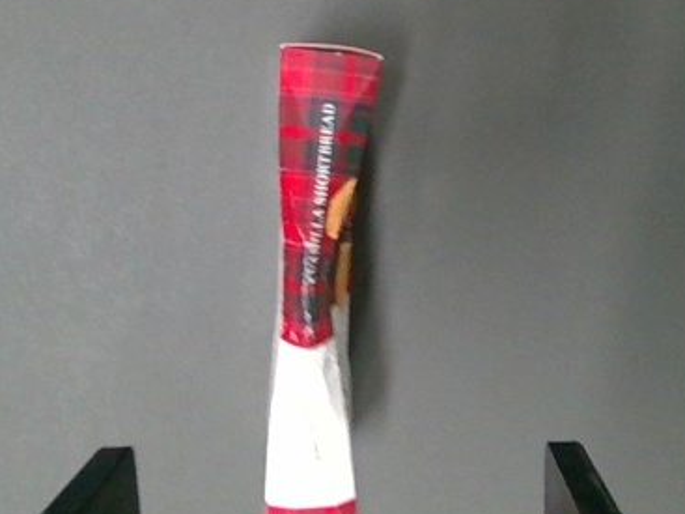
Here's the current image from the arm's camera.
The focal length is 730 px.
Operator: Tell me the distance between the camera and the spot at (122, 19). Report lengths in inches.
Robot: About 14.4 in.
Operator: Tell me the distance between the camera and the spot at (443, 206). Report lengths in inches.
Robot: About 15.9 in.
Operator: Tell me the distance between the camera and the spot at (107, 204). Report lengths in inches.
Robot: About 15.1 in.
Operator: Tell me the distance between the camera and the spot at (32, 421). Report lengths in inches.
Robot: About 15.9 in.
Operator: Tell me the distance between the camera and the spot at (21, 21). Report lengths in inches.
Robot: About 14.3 in.
